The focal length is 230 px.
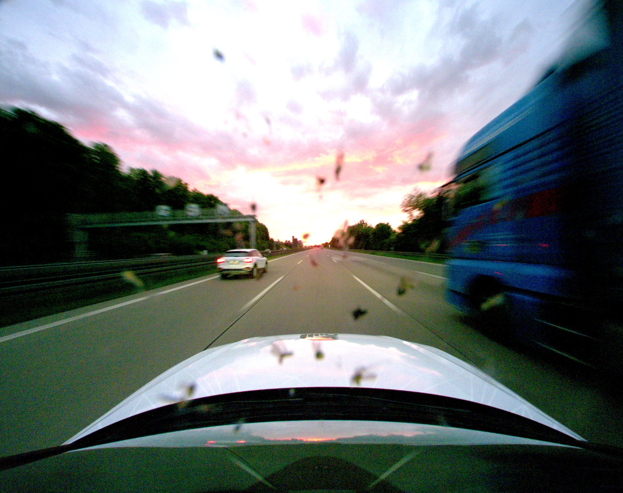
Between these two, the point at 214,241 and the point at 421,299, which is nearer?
the point at 421,299

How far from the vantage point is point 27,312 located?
546 centimetres

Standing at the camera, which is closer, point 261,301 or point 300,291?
point 261,301

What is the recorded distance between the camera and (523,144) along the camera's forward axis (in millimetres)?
3118

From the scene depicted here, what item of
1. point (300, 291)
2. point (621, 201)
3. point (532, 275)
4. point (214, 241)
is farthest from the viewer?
point (214, 241)

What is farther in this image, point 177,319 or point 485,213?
point 177,319

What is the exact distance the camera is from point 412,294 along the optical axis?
23.3 feet

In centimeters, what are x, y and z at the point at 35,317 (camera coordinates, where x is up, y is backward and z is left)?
(-164, -534, 642)

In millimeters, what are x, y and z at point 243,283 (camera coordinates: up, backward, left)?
(-1607, -9865, 3053)

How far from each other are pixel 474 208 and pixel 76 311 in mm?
9002

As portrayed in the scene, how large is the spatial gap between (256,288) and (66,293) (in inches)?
230

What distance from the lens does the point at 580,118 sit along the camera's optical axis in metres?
2.43

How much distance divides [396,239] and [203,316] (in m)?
40.5

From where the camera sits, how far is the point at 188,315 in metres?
5.32

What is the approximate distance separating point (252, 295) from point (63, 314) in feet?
14.4

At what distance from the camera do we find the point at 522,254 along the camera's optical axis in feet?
10.3

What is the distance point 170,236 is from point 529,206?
60.5 metres

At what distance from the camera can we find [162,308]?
5.94 meters

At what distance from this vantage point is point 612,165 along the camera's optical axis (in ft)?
7.08

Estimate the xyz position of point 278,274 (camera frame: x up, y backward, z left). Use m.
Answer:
(-1.62, -13.00, 2.06)

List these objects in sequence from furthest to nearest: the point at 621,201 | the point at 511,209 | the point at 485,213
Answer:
the point at 485,213
the point at 511,209
the point at 621,201

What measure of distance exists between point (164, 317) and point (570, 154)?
7.13m

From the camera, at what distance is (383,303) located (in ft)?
20.1
